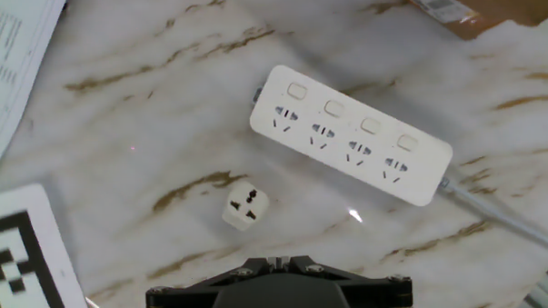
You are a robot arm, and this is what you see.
(1) Depth estimate for pixel (523, 247), please. I need it in inches. Roughly is fine.
Solution: Looks like 18 in.
(2) Judging from the image, how far is pixel (129, 287) from pixel (523, 247)? I need it in inches. Roughly is fine.
Solution: I get 18 in.
(3) Distance from pixel (191, 138) to pixel (303, 4)? I need it in inches. Roughly is fine.
Solution: They're about 7 in apart.
(4) What's the distance to pixel (503, 158) from the camera position? I need it in inches. Roughly is fine.
Solution: Maybe 18 in.
(5) So how far away from us is pixel (303, 4) in this picture? I need it in inches. Roughly is fine.
Solution: 18 in from the camera.
